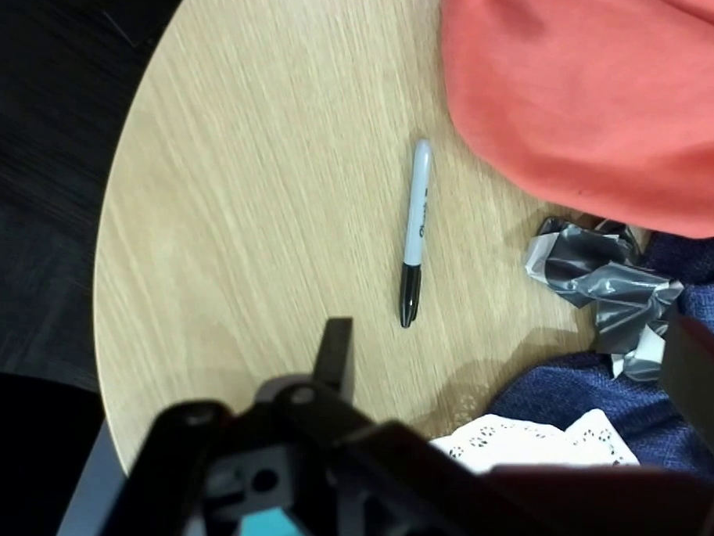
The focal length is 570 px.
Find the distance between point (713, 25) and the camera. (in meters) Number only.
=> 0.315
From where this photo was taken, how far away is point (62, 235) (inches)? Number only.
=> 47.0
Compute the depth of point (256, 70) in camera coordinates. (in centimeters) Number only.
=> 35.2
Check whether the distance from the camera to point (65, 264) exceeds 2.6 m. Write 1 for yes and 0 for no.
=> 0
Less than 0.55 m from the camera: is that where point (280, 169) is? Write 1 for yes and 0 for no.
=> 1
